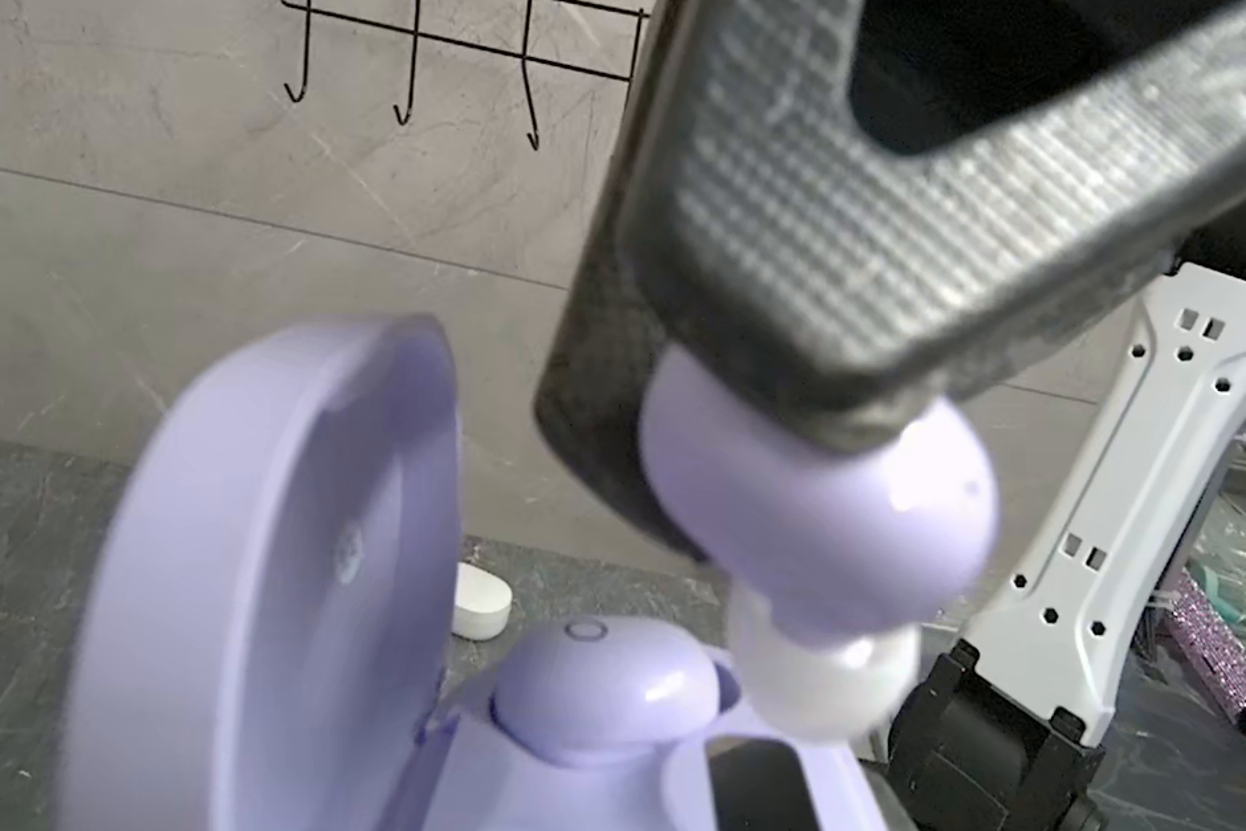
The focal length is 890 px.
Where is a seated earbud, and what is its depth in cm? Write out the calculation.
Position in the image: (599, 696)
Endpoints: (580, 617), (611, 762)
Apparent span = sqrt((611 - 580)**2 + (762 - 617)**2) = 148 px
Actual span ~ 1.3 cm
Distance from the camera = focal length * actual span / apparent span = 890 * 1.3 / 148 = 7.8 cm
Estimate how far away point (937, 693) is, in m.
0.390
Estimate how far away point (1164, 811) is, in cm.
56.3
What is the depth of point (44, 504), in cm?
61.3
